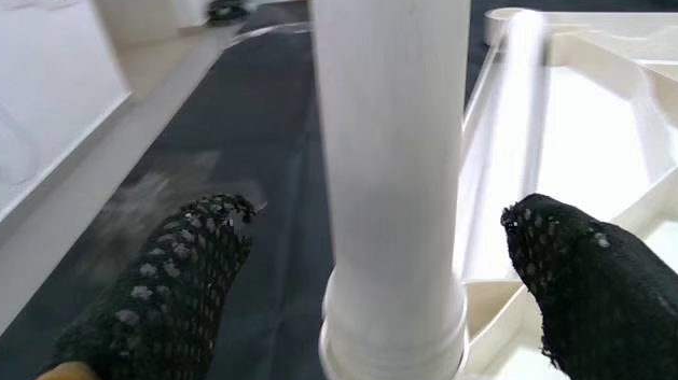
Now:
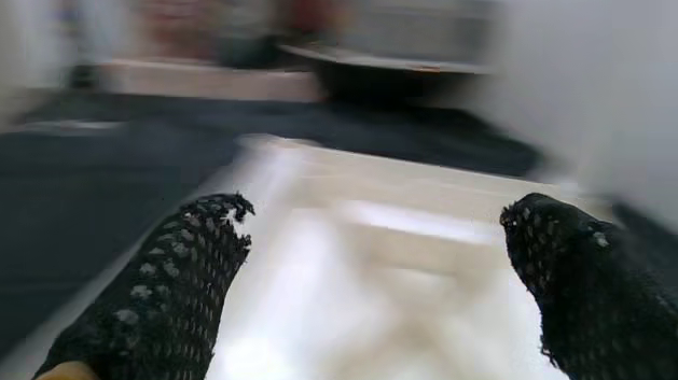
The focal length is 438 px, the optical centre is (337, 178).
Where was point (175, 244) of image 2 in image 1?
on the gripper
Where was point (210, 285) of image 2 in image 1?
on the gripper
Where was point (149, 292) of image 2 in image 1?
on the gripper
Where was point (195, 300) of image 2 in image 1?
on the gripper
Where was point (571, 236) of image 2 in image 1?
on the gripper
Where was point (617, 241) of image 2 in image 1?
on the gripper
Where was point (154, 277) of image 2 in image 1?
on the gripper
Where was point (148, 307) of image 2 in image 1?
on the gripper
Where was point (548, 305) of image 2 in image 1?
on the gripper
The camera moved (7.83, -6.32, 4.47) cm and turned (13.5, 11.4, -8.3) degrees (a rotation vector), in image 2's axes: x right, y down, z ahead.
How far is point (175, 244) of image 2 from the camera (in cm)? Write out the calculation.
Same point in image 1: it moves with the camera, so can't triangulate
Depth by eye ≈ 7.3 cm
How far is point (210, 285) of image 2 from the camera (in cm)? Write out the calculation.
Same point in image 1: it moves with the camera, so can't triangulate
Depth by eye ≈ 7.9 cm
